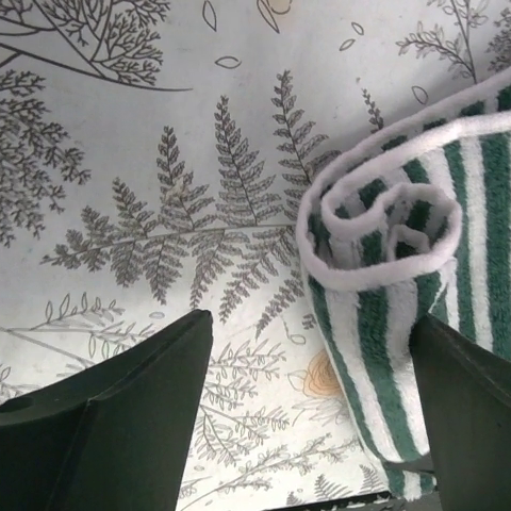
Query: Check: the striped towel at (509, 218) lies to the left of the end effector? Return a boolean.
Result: False
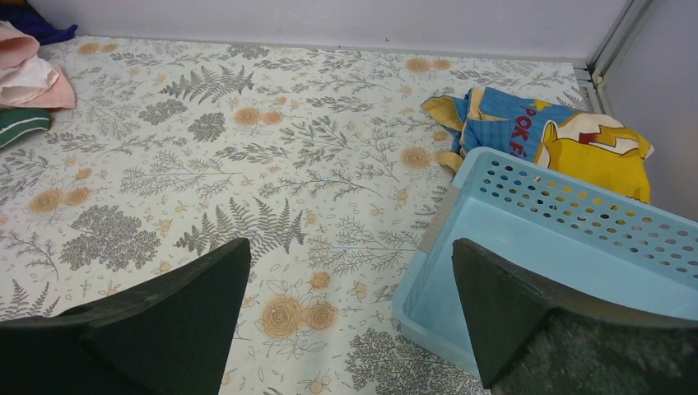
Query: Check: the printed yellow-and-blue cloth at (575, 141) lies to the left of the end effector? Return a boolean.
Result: False
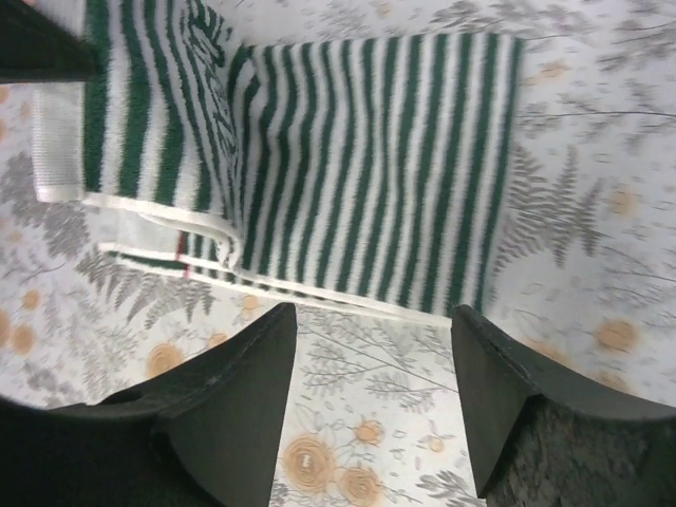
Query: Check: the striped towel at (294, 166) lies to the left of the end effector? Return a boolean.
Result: True
